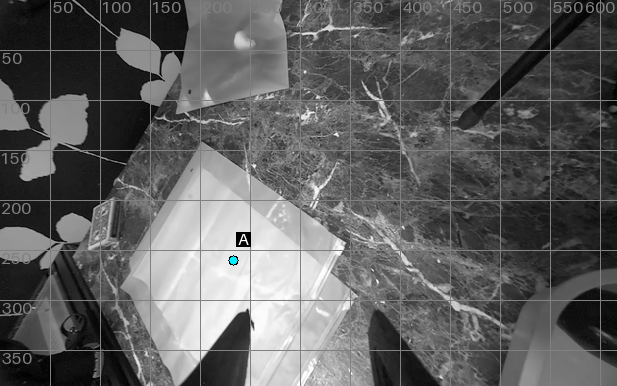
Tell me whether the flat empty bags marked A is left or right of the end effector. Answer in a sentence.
That's left.

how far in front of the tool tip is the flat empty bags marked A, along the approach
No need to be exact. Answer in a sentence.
That'd be 183 mm.

